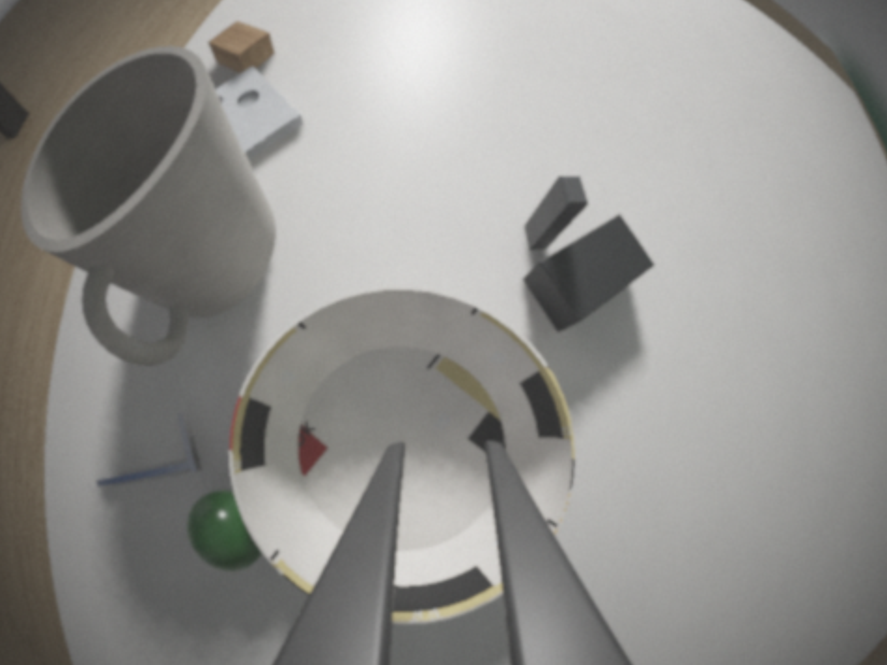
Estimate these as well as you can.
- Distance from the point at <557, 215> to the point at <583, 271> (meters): 0.03
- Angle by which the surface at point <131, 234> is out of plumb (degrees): 1
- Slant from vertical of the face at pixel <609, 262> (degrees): 90
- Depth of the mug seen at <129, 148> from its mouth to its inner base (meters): 0.10
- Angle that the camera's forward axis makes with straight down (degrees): 12
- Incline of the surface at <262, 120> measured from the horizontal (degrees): 0
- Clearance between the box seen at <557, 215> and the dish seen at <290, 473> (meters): 0.06
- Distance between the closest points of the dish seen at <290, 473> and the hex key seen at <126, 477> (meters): 0.05
